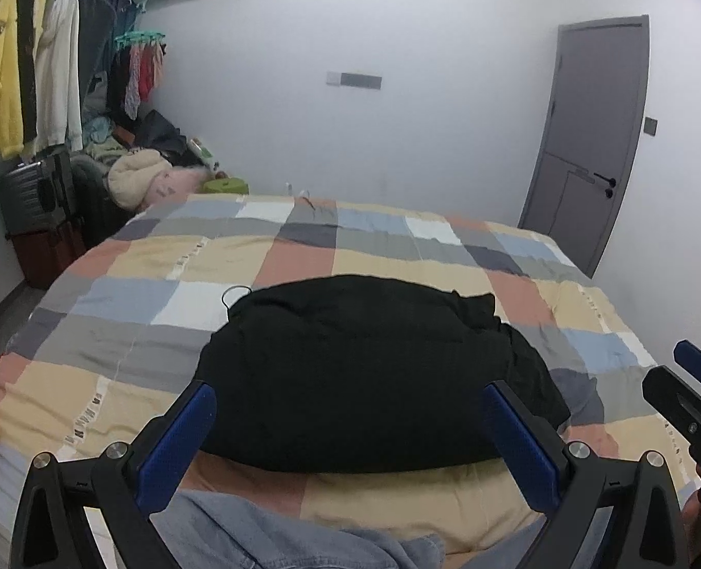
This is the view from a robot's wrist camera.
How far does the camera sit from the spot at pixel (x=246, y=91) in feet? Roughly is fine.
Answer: 6 ft
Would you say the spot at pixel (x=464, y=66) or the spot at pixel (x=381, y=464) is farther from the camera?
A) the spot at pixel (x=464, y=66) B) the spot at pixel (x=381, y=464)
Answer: A) the spot at pixel (x=464, y=66)
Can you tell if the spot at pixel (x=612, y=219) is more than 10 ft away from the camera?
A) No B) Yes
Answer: A) No
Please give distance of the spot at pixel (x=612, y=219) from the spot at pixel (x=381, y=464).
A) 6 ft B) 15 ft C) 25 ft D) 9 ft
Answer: A) 6 ft
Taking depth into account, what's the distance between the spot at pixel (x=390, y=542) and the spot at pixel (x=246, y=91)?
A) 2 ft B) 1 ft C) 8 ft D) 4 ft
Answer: C) 8 ft
